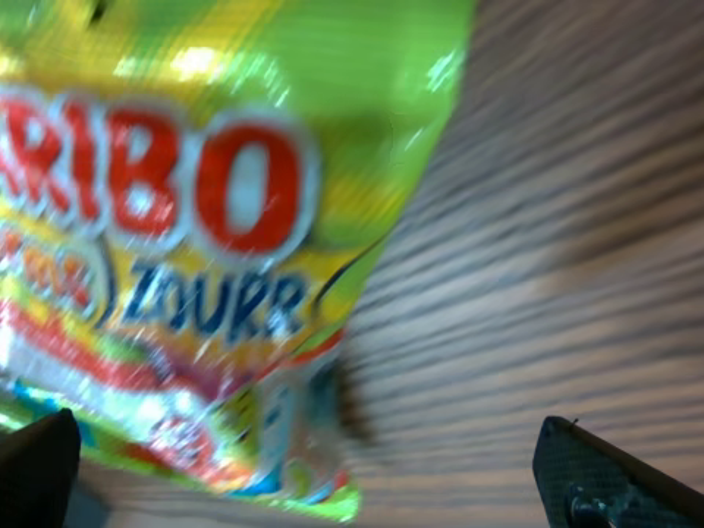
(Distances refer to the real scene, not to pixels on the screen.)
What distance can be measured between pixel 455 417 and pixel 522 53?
0.355 ft

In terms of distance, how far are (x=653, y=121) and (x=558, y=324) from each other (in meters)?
0.05

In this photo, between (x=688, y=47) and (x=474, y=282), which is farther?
(x=474, y=282)

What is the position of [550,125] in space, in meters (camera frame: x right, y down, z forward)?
(0.035, -0.025, 0.088)

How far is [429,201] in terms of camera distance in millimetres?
105

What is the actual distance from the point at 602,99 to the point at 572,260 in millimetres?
35

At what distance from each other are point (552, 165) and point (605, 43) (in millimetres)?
22

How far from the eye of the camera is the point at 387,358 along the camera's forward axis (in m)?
0.14

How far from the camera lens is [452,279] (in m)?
0.12

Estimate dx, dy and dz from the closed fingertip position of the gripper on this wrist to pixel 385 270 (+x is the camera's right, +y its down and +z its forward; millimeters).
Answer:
(17, -33, 26)

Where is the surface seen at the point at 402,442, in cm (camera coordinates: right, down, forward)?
(1.7, 6.3, 17.0)

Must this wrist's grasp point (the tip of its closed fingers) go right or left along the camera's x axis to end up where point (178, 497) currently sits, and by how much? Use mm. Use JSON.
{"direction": "left", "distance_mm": 98}

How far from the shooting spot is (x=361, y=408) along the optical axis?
16.3 cm

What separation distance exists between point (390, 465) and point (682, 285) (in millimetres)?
120

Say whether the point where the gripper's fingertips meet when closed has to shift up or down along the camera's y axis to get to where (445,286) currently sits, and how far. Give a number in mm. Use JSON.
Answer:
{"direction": "up", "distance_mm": 29}

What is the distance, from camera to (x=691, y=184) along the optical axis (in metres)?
0.09

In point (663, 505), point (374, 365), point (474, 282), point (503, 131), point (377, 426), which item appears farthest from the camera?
point (377, 426)

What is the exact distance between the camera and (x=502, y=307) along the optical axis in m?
0.12

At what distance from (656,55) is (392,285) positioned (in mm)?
70

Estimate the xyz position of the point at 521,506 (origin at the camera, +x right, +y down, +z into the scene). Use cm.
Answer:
(6.0, 8.6, 17.4)

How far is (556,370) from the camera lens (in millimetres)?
127

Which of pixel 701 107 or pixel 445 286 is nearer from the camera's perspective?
pixel 701 107

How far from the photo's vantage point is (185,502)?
0.936 ft

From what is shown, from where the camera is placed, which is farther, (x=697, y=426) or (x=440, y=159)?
(x=697, y=426)

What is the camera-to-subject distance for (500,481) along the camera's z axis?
6.61 inches

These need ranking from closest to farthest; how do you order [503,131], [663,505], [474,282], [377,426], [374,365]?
[663,505]
[503,131]
[474,282]
[374,365]
[377,426]

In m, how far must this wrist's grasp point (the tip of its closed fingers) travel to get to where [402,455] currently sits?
0.09
